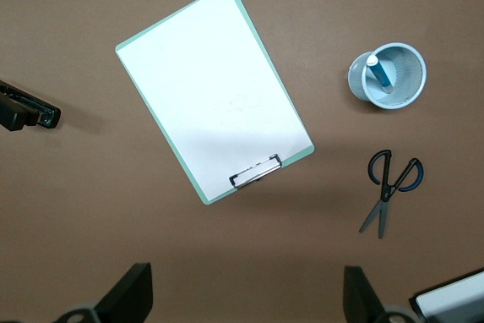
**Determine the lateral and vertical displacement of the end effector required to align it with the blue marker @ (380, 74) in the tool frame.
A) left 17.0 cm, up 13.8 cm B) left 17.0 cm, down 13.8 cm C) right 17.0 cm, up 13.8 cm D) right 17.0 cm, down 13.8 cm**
C

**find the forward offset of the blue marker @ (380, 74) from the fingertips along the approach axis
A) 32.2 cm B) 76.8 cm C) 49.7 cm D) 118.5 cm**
A

